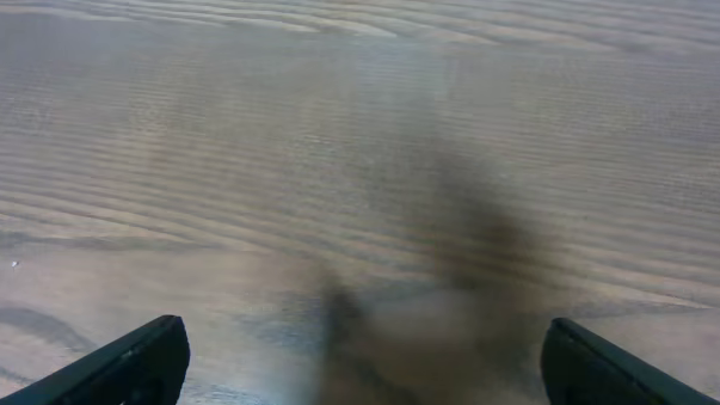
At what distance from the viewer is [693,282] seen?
193 millimetres

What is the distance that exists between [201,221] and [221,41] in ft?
0.51

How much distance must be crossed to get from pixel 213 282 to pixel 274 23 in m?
0.21

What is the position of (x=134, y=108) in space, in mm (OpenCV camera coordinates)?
(-159, -66, 271)

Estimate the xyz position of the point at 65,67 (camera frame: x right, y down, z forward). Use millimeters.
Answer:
(-227, -104, 295)

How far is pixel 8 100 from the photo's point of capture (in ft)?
0.93

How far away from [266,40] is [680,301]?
1.009ft

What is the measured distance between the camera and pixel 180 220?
8.94 inches

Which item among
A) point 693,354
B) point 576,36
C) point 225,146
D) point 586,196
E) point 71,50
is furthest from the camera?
point 71,50

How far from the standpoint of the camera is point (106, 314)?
203 millimetres

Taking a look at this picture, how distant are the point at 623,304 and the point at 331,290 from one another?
0.15 metres

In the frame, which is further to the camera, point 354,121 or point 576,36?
point 576,36

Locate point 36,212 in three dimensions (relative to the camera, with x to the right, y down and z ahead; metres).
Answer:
(-0.198, 0.006, 0.236)

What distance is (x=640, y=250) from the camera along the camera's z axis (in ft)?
0.66

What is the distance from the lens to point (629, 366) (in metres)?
0.07

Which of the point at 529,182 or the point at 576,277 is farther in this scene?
the point at 529,182

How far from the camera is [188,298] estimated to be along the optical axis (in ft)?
0.67

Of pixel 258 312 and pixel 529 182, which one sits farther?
pixel 529 182

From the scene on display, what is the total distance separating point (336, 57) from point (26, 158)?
0.720 ft

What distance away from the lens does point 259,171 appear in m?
0.24

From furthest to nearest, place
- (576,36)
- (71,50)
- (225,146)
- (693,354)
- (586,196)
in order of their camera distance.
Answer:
(71,50) → (576,36) → (225,146) → (586,196) → (693,354)

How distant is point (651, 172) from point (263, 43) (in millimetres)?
275

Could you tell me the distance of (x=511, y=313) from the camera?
19.1cm
